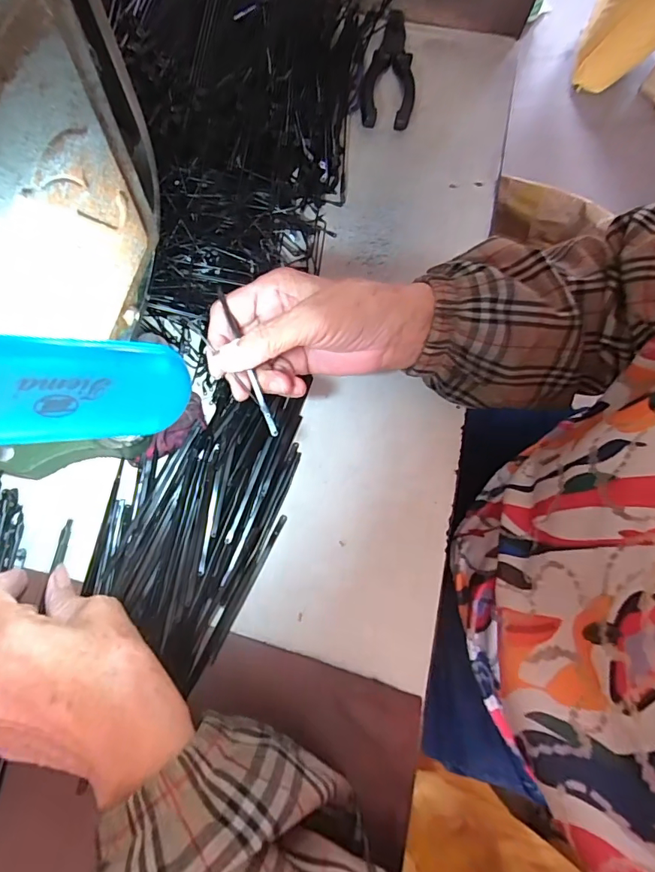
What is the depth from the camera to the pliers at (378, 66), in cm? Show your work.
Edges: (388, 14), (375, 125)
Real size parallel to the image plane ≈ 11.1 cm
Size in the image = √((388 - 375)² + (125 - 14)²) = 112 px
Focal length ≈ 460 px
Depth = focal length × real size / size in the image = 460 × 11.1 / 112 = 45.6 cm
